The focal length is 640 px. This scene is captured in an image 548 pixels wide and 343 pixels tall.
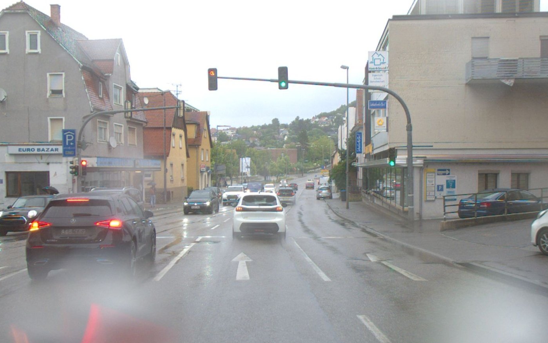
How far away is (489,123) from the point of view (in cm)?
3608

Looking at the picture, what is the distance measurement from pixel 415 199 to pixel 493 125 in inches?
372

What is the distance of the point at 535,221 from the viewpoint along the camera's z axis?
46.1 feet

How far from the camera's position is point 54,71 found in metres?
43.2

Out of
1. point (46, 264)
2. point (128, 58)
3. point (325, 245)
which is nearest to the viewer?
point (46, 264)

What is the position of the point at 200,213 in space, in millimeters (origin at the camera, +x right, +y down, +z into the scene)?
(-4654, 2550, 40046)

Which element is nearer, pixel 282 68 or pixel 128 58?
pixel 282 68

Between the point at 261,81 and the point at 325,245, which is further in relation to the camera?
the point at 261,81

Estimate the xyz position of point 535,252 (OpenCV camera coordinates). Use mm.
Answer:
(5707, 1690, 13835)

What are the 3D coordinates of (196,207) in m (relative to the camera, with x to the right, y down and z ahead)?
(-4.87, 2.15, 39.80)

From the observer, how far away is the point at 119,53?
48.9m

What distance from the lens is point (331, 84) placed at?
29.1 meters

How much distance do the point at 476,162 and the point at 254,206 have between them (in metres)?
15.6

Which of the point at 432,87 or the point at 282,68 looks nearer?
the point at 282,68

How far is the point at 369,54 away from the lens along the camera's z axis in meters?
36.6

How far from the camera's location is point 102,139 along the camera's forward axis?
45.5 meters

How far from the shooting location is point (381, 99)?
36.6 metres

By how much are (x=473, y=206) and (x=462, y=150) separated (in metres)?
11.7

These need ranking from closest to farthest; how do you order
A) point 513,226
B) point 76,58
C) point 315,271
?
point 315,271 → point 513,226 → point 76,58

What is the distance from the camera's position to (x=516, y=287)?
10.2 m

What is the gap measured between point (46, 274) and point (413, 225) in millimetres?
18346

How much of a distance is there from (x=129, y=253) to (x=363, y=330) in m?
4.79

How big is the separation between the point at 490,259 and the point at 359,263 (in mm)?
2824
